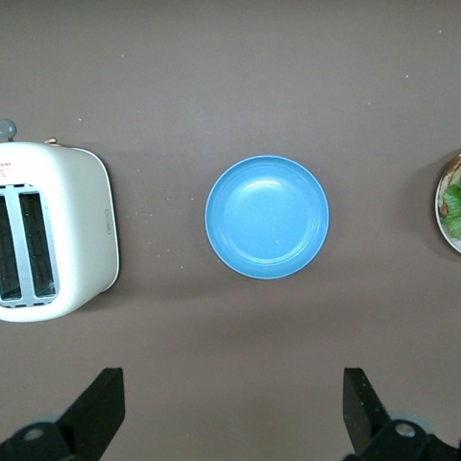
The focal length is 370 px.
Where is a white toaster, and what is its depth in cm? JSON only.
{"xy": [36, 201], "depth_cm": 47.5}
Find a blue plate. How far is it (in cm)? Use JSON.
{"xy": [267, 206], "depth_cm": 61.1}
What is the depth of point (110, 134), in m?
0.591
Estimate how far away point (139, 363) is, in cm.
64.4
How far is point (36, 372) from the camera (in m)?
0.638
